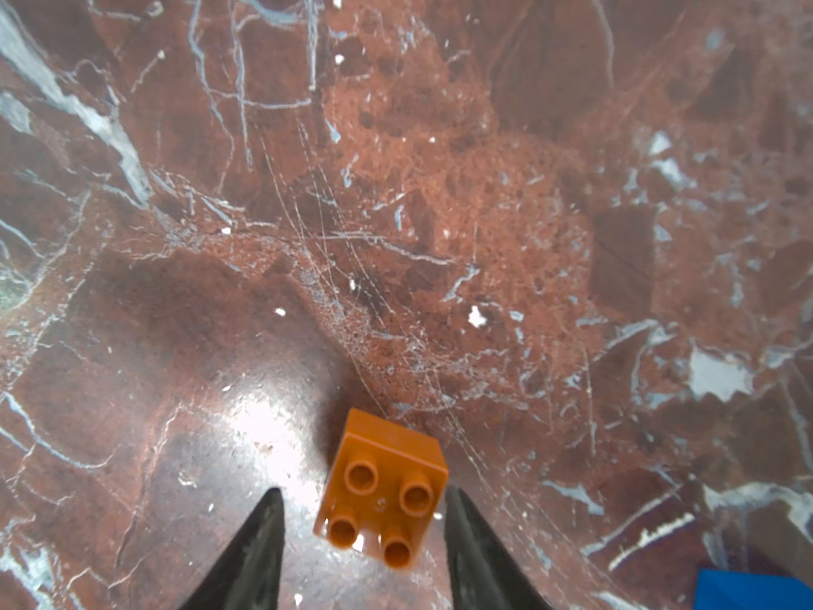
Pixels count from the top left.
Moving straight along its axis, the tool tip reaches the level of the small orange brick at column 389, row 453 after 8 mm.
